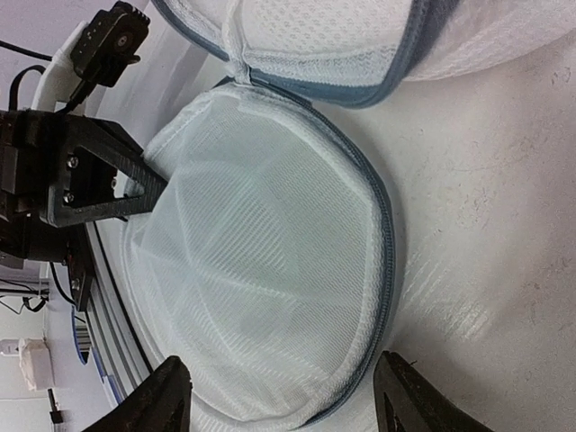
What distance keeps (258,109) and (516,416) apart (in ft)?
0.52

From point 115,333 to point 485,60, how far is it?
1.007ft

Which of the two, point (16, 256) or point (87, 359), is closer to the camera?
point (16, 256)

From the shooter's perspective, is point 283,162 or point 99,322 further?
point 99,322

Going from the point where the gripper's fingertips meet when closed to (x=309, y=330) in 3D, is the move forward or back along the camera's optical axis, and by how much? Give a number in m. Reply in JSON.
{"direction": "forward", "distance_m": 0.022}

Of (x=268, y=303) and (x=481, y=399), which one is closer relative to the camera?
(x=481, y=399)

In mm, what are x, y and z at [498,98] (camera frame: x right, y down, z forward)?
(72, -39, 80)

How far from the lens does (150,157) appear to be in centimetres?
17.0

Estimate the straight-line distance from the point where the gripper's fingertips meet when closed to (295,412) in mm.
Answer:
37

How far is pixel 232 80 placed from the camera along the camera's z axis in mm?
151

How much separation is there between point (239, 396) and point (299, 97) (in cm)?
14.6

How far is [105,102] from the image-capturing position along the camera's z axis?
0.40 m

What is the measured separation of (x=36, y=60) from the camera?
0.33 m

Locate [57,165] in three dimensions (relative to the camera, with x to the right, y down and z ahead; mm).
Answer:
(-131, -30, 145)

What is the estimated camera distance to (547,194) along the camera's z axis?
6.8 centimetres

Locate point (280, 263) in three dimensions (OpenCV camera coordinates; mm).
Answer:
(-1, 19, 128)

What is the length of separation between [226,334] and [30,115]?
0.16m

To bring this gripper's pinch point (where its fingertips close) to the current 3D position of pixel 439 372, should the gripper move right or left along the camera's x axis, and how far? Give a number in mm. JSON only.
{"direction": "right", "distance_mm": 50}

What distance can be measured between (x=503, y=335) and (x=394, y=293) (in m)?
0.04

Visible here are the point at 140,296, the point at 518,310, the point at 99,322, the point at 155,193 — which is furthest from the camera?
the point at 99,322

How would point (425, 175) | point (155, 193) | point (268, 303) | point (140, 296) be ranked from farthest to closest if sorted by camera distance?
1. point (140, 296)
2. point (155, 193)
3. point (268, 303)
4. point (425, 175)

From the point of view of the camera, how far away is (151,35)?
0.32m

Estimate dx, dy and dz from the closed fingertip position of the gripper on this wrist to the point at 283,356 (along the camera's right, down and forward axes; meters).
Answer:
(0.000, 0.008, 0.028)

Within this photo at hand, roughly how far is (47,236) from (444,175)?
39.2 centimetres

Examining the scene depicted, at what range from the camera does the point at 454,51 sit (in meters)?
0.08

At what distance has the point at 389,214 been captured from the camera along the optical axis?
0.336 feet

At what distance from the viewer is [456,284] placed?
85 mm
